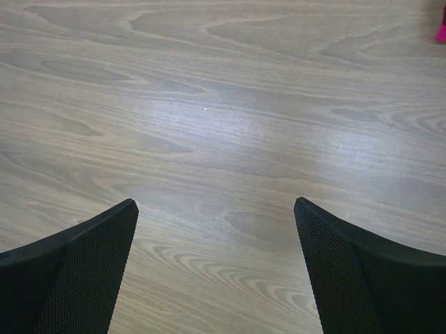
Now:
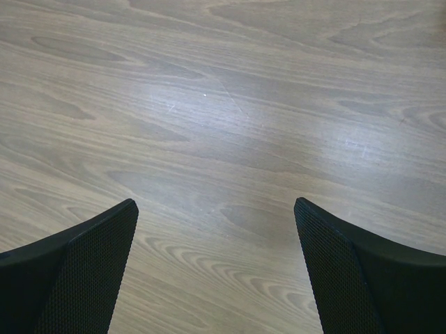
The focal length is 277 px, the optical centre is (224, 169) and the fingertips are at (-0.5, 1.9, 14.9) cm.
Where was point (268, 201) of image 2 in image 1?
[269, 206]
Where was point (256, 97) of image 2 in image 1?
[254, 108]
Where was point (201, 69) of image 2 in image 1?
[200, 84]
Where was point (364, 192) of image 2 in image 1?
[360, 194]
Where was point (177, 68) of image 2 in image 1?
[178, 85]
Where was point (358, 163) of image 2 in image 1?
[353, 167]
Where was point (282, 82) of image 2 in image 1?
[277, 93]
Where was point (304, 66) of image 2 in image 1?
[297, 78]
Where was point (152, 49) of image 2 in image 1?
[154, 67]
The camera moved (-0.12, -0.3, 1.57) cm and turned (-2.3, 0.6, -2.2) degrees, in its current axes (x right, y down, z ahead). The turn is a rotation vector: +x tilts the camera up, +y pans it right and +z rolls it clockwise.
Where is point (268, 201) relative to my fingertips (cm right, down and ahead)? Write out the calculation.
Match in image 1: (269, 206)
Lens distortion: small
Without the rotation = (269, 206) rotated by (2.3, -0.6, 2.2) degrees = (265, 196)
Parallax in y = 196 − 201 = -5 px, too small to triangulate
Estimated depth ≈ 29.2 cm
Right of the camera = (x − centre x) × depth ÷ focal length = (268 − 224) × 29.2 ÷ 277 = 4.6 cm
Down from the camera = (y − centre y) × depth ÷ focal length = (201 − 169) × 29.2 ÷ 277 = 3.4 cm
From the fingertips = (right, down, depth) − fingertips = (4.6, 3.4, 29.2) − (-0.5, 1.9, 14.9) = (5.1, 1.5, 14.3) cm
Between the fingers? no
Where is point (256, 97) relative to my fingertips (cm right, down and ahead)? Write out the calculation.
Match in image 1: (254, 108)
Lens distortion: small
Without the rotation = (254, 108) rotated by (2.3, -0.6, 2.2) degrees = (254, 97)
Parallax in x = 254 − 256 = -2 px, too small to triangulate
Estimated depth ≈ 28.9 cm
Right of the camera = (x − centre x) × depth ÷ focal length = (256 − 224) × 28.9 ÷ 277 = 3.3 cm
Down from the camera = (y − centre y) × depth ÷ focal length = (97 − 169) × 28.9 ÷ 277 = -7.5 cm
From the fingertips = (right, down, depth) − fingertips = (3.3, -7.5, 28.9) − (-0.5, 1.9, 14.9) = (3.8, -9.4, 14.0) cm
Between the fingers? no
